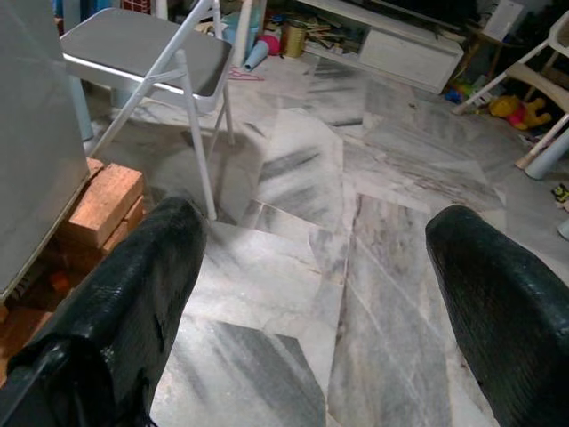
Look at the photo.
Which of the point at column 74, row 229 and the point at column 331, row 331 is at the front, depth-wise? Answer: the point at column 74, row 229
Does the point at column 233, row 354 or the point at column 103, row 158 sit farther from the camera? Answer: the point at column 103, row 158
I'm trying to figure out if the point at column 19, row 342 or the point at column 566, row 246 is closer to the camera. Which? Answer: the point at column 19, row 342
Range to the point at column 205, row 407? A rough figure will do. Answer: ~72 cm
